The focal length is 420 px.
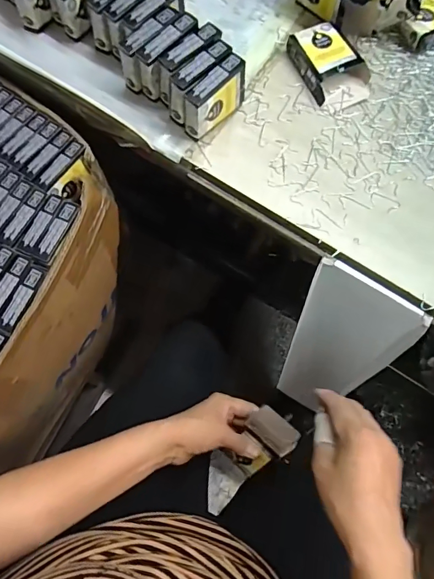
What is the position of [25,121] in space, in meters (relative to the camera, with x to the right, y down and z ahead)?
(-0.222, -0.194, 0.486)

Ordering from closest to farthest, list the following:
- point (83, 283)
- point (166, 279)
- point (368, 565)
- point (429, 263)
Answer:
point (368, 565)
point (429, 263)
point (83, 283)
point (166, 279)

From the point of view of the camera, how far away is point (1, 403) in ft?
1.508

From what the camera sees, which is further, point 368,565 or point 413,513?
point 413,513

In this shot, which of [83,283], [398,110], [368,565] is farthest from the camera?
[83,283]

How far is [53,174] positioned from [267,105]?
249 millimetres

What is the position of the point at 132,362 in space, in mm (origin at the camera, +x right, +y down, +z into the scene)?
(-225, 195, 1121)

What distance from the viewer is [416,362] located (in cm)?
95.8

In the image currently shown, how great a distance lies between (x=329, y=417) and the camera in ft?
1.260

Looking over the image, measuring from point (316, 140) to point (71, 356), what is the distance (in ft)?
1.509

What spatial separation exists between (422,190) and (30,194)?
0.413 meters

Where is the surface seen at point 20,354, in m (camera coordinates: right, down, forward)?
(-0.207, 0.069, 0.442)

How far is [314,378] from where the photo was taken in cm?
46.6

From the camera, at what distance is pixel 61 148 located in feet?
1.556

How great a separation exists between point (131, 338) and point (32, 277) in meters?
0.708

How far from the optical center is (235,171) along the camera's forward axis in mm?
438

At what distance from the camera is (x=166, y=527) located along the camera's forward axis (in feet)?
1.378

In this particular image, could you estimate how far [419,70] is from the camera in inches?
18.90

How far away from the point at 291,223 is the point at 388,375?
84.8cm

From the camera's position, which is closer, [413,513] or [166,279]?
[413,513]

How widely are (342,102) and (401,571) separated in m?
0.444

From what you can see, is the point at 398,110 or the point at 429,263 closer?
the point at 429,263

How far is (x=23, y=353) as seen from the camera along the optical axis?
449 mm
